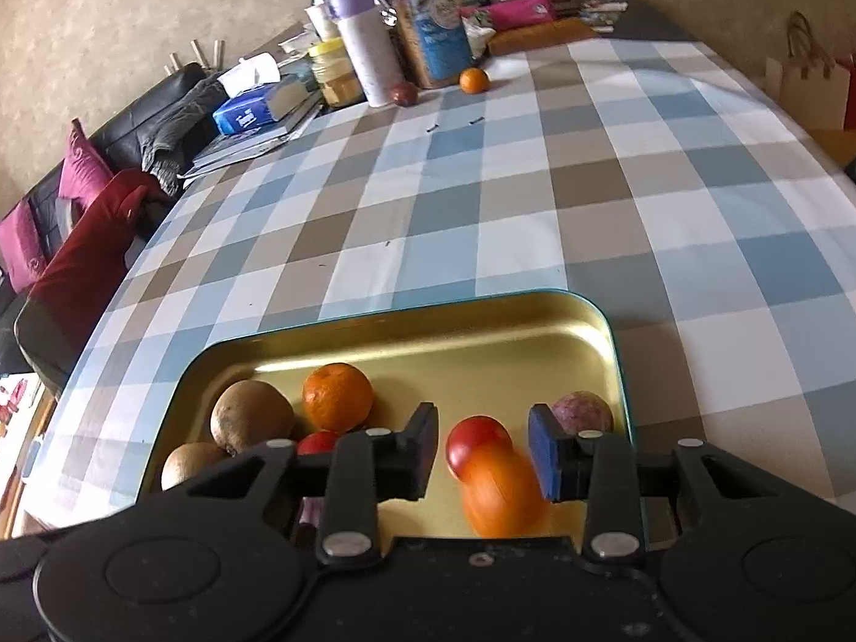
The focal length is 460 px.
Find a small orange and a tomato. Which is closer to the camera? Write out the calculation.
Small orange: pixel (473, 81), depth ≈ 54.6 cm
Tomato: pixel (480, 429), depth ≈ 21.2 cm
Depths: 21.2 < 54.6
Closer: tomato
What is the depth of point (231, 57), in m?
1.54
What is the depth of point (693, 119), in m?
0.41
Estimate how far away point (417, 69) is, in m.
0.60
